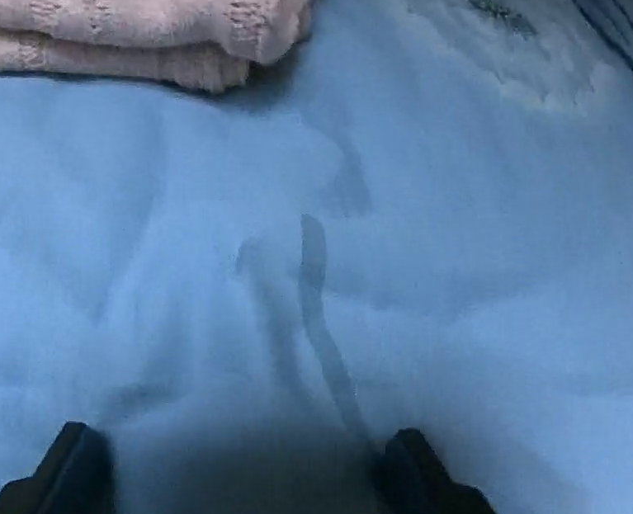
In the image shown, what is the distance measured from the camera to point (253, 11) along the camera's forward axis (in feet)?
0.441

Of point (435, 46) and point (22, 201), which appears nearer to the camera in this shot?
point (22, 201)

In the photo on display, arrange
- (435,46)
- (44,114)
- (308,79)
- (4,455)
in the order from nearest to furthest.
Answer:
1. (4,455)
2. (44,114)
3. (308,79)
4. (435,46)

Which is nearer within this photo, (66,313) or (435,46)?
(66,313)

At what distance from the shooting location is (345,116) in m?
0.183

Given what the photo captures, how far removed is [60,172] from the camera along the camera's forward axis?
0.460 ft

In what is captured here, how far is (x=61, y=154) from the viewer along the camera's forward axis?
5.65 inches

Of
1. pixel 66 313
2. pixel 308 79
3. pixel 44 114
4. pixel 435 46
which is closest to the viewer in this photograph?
pixel 66 313

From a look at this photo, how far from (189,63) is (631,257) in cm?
20.2

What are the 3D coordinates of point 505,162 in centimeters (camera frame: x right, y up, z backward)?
(8.0, 4.0, -20.0)

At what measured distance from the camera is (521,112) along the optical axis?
226 mm

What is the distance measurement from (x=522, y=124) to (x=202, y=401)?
191 mm

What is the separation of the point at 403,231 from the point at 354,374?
0.173ft

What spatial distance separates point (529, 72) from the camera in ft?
0.833

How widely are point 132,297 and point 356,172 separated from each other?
0.278 ft

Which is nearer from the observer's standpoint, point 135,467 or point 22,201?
point 135,467

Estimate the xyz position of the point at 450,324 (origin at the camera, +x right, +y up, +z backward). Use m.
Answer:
(0.041, -0.020, -0.148)

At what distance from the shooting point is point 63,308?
0.119 meters

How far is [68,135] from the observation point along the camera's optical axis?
0.486 ft

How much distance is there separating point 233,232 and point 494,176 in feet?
0.362

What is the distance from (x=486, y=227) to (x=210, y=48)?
0.114 meters

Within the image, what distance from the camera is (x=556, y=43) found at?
0.290 metres

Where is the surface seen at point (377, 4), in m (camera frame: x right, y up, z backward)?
(0.036, 0.133, -0.243)
